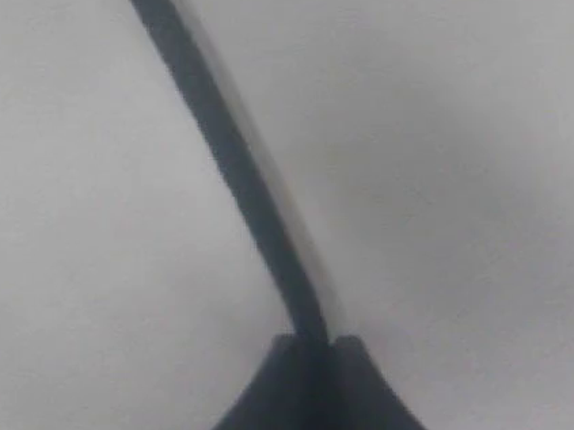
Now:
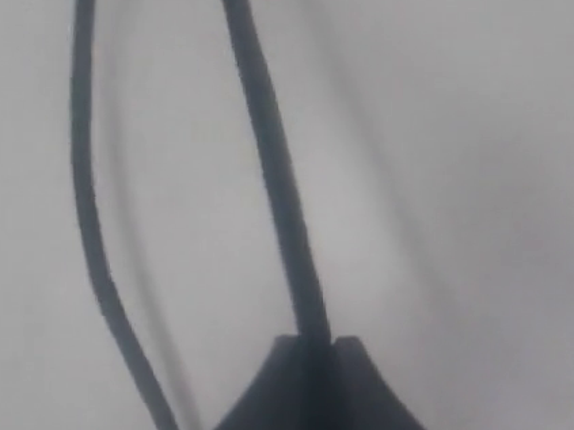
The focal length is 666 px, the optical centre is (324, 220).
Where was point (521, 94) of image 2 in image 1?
[327, 0]
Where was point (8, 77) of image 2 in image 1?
out of view
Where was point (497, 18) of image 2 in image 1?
out of view
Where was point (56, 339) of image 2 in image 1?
out of view
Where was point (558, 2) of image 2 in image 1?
out of view
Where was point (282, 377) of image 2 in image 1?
on the gripper
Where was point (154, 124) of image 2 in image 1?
out of view
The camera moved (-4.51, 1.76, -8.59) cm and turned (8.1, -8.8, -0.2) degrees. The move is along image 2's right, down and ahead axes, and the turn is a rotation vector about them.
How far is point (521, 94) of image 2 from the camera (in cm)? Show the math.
Same point in image 1: (327, 0)
Lens distortion: small
Without the rotation = (327, 0) rotated by (-8.1, 8.8, 0.2) degrees = (429, 99)
Shift in x = 429 - 521 = -92 px
Pixels from centre = 429 - 324 = 105 px
Depth = (focal length * move right - pixels from centre * move ahead) / shift = (666 * (-4.51) - 105 * (-8.59)) / (-92) = (-3003.66 - (-901.95)) / (-92) = -2101.71 / (-92) = 22.8 cm
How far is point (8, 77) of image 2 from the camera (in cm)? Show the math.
Same point in image 1: out of view, so can't triangulate
Depth ≈ 27.7 cm
